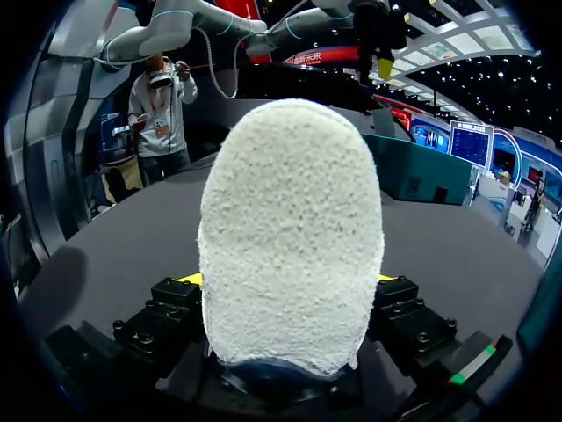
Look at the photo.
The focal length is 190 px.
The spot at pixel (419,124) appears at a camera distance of 5.19 m.
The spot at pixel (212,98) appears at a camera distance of 2.22 m.
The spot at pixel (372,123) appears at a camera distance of 2.34 m.
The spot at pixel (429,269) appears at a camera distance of 0.16 m.
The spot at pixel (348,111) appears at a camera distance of 2.30 m.
